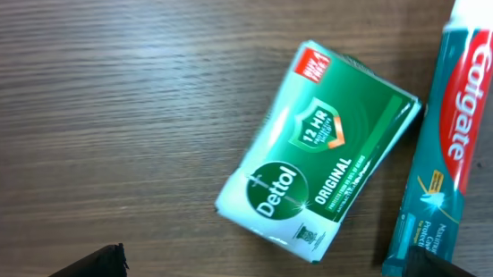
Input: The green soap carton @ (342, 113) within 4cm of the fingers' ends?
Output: No
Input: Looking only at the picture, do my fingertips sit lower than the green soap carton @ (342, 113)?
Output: Yes
